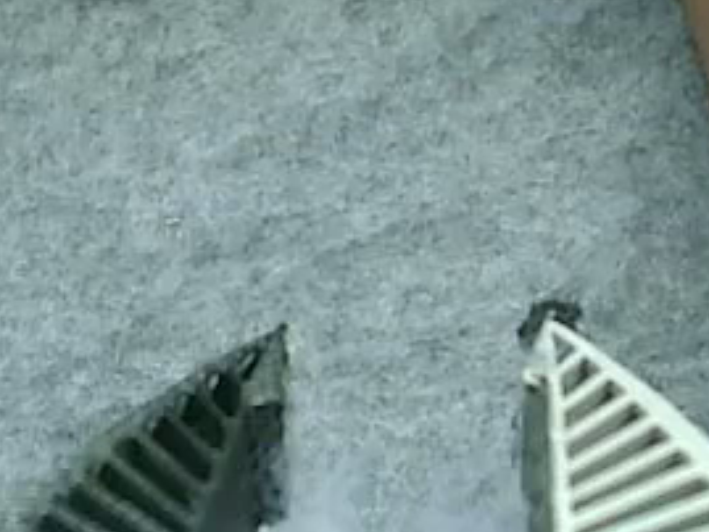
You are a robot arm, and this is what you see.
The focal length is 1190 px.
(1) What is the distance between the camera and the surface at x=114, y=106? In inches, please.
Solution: 10.4 inches
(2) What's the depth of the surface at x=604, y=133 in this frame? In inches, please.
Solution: 9.7 inches
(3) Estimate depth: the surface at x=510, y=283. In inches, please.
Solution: 9.4 inches
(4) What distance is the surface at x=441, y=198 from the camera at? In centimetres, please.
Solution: 24.6 centimetres
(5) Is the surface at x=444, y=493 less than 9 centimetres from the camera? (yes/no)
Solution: no
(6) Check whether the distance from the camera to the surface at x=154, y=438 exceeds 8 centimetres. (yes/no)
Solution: yes
